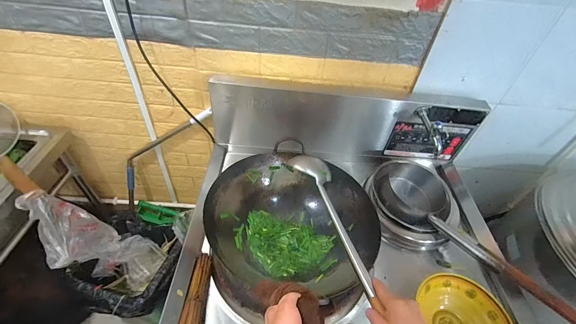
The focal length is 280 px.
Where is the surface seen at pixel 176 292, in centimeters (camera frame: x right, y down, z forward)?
(-25.6, 29.9, 64.5)

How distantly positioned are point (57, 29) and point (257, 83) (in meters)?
0.570

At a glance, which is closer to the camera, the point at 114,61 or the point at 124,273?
the point at 114,61

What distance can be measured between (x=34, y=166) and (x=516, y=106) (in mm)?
1533

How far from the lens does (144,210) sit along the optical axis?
1154 millimetres

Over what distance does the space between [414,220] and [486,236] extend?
8.26 inches

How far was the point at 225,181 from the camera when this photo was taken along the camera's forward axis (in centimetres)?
73.0

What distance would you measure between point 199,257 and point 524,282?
783 mm

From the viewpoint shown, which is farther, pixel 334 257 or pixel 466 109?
pixel 466 109

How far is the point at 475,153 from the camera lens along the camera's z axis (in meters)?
1.084

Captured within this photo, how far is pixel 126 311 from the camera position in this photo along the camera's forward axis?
0.901 m

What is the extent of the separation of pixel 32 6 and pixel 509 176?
1.653m

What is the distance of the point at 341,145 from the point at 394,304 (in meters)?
0.819

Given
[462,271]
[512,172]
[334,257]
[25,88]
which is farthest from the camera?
[512,172]

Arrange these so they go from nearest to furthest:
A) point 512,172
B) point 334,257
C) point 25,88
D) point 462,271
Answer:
point 334,257
point 462,271
point 25,88
point 512,172

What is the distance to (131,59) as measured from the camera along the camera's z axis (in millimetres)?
844

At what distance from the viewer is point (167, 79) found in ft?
2.902

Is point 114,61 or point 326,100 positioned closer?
point 114,61

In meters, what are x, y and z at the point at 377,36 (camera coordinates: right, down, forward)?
(0.252, -0.355, 0.794)

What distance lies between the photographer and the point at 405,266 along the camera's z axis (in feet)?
3.694

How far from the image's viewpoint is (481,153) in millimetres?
1074

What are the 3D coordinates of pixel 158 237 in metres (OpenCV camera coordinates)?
(-0.525, 0.307, 1.138)

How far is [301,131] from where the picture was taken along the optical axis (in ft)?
3.954
